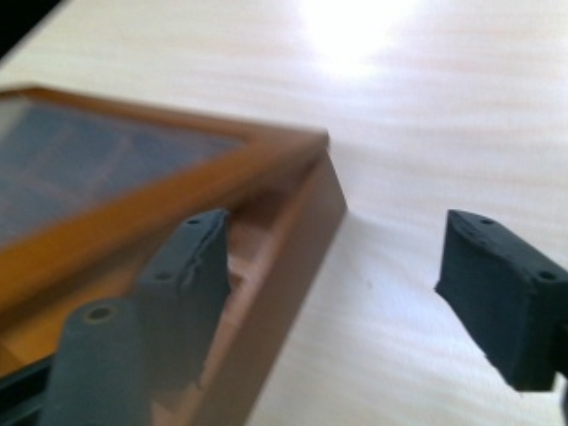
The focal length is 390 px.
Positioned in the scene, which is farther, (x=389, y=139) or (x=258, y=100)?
(x=258, y=100)

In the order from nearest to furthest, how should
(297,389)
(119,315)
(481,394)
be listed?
(119,315) < (481,394) < (297,389)

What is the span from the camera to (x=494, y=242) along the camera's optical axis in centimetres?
7.8

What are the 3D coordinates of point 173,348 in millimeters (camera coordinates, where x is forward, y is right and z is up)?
(70, -20, -24)

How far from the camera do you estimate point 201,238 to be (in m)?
0.084

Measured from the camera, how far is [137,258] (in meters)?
0.118

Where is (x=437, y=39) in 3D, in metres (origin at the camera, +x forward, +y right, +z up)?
(0.273, 0.111, 0.125)

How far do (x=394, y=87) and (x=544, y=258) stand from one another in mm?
215

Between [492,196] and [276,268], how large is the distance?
0.121 m

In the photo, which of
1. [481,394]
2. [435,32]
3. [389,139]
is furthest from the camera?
[435,32]

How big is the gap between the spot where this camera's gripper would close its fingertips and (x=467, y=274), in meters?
0.039

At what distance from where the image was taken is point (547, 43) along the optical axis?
23.9 cm

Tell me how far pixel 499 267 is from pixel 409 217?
0.139 m

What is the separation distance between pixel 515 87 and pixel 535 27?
0.058 m

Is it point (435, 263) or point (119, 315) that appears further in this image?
point (435, 263)

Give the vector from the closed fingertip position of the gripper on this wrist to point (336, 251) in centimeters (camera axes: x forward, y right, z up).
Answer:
(10.2, 1.5, -1.5)

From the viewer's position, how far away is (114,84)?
38.9 centimetres

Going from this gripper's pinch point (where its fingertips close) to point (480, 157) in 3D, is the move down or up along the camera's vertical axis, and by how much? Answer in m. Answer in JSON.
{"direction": "up", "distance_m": 0.038}

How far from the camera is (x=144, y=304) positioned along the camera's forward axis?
0.068 meters

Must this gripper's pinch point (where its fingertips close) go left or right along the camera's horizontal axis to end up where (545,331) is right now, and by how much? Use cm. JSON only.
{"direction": "right", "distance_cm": 3.3}

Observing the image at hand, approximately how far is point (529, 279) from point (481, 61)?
0.232m

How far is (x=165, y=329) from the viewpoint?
2.71 inches

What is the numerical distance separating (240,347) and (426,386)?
0.273ft

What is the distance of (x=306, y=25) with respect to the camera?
335mm

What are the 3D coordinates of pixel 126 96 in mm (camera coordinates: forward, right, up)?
(369, -147, 110)

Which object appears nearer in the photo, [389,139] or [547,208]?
[547,208]

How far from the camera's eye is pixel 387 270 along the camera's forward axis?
0.198m
